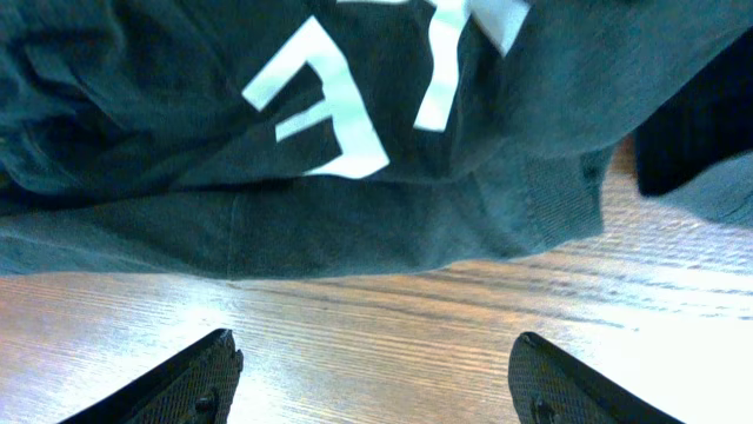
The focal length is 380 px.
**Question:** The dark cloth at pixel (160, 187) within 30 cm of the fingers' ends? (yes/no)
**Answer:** Yes

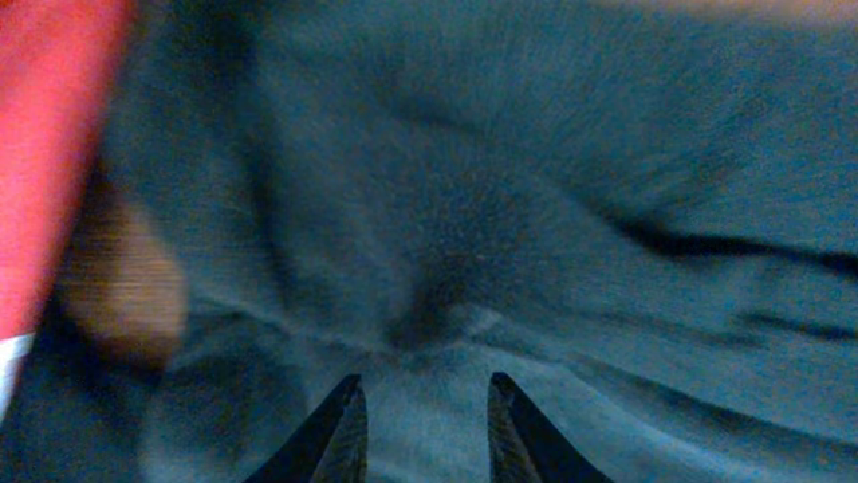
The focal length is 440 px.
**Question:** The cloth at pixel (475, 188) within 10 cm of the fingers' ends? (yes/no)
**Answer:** Yes

